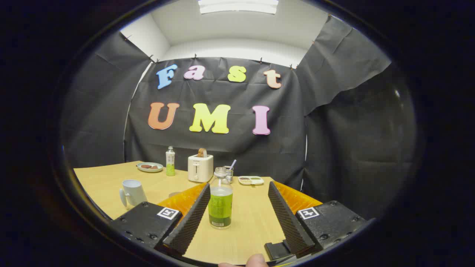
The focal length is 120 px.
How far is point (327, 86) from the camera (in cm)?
62.9
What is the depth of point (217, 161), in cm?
93.4
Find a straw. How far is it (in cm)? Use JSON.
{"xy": [233, 164], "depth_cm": 76.8}
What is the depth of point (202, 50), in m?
1.13
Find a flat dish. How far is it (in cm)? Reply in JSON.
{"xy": [251, 180], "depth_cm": 66.1}
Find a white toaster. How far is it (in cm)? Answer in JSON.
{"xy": [200, 168], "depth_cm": 62.9}
